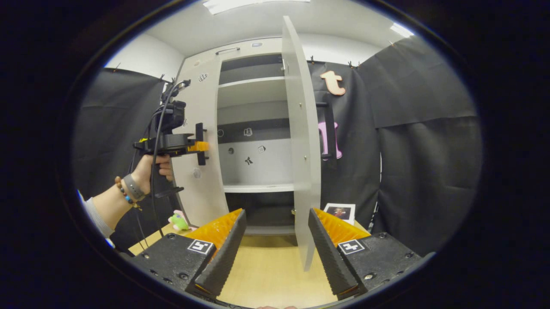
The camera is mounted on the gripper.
distance from camera to the shoe cabinet at (253, 128), in mm? Digits only. -> 719
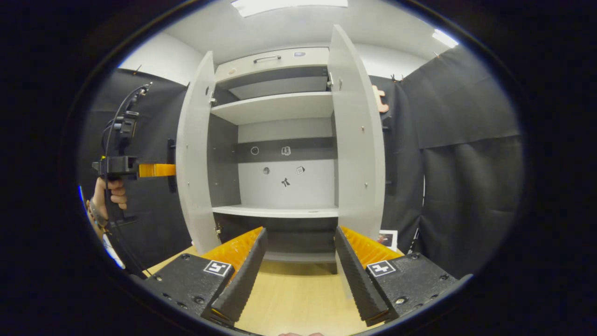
distance from camera to the white shoe cabinet at (275, 107), in mm? Digits only. -> 527
